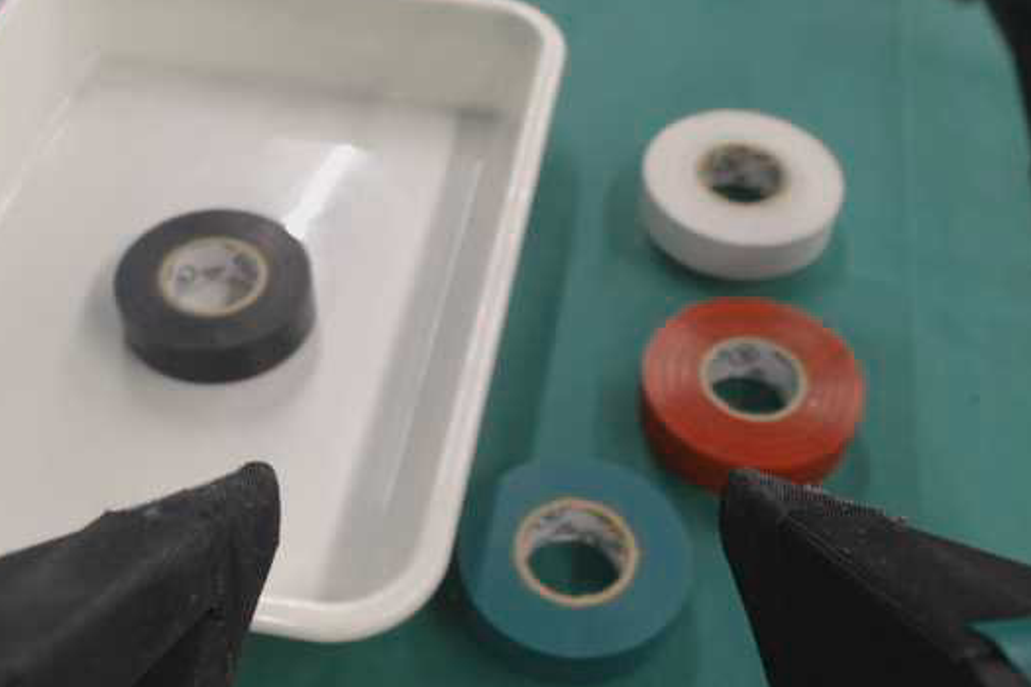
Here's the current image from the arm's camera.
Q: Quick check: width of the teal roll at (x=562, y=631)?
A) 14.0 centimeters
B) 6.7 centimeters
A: B) 6.7 centimeters
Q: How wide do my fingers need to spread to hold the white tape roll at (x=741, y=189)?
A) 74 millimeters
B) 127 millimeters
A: A) 74 millimeters
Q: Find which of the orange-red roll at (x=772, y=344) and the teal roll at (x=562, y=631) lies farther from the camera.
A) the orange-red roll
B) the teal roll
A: A) the orange-red roll
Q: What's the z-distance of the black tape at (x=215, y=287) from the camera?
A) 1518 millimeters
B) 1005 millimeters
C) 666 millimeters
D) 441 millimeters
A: D) 441 millimeters
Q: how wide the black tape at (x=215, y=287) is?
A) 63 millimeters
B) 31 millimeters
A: A) 63 millimeters
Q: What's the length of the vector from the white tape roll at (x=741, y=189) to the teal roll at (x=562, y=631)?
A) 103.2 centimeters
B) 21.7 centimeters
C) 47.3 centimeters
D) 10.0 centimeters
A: B) 21.7 centimeters
